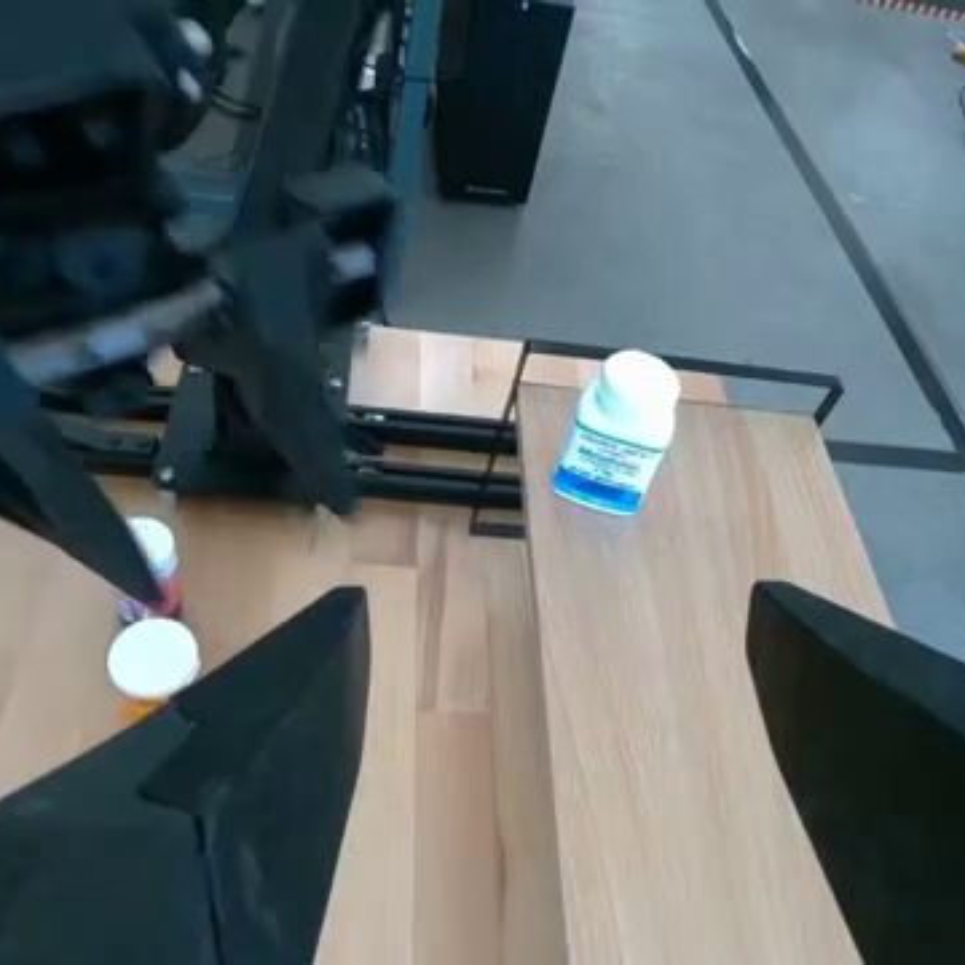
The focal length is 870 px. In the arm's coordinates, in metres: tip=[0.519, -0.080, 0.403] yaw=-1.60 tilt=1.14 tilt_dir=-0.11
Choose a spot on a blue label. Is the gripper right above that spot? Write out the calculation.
Blue label: at (623, 427)
Where the gripper would land: below the picture
Offset right in the picture ≈ 0.090 m
Offset up in the picture ≈ 0.253 m
Picture right, in the arm's axes = (cos(yaw), sin(yaw)) = (cos(-1.60), sin(-1.60)) = (-0.029, -1.000)
Picture up, in the arm's axes = (-sin(yaw), cos(yaw)) = (1.000, -0.029)
Move = offset right × picture right + offset up × picture up = 0.090 × (-0.029, -1.000) + 0.253 × (1.000, -0.029) = (0.250, -0.097) m
Goal = tip + move = (0.519, -0.080) + (0.250, -0.097) = (0.769, -0.177) m
Distance to move = √(0.250² + (-0.097)²) = 0.268 m
Lined up (within 0.02 m)? 0.268 ≥ 0.02, so no
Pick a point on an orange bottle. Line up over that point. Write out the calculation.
Orange bottle: at (151, 658)
Where the gripper would land: below the picture
Offset right in the picture ≈ -0.132 m
Offset up in the picture ≈ 0.185 m
Picture right, in the arm's axes = (cos(yaw), sin(yaw)) = (cos(-1.60), sin(-1.60)) = (-0.029, -1.000)
Picture up, in the arm's axes = (-sin(yaw), cos(yaw)) = (1.000, -0.029)
Move = offset right × picture right + offset up × picture up = -0.132 × (-0.029, -1.000) + 0.185 × (1.000, -0.029) = (0.189, 0.127) m
Goal = tip + move = (0.519, -0.080) + (0.189, 0.127) = (0.708, 0.047) m
Distance to move = √(0.189² + 0.127²) = 0.228 m
Lined up before moving (within 0.02 m)? 0.228 ≥ 0.02, so no
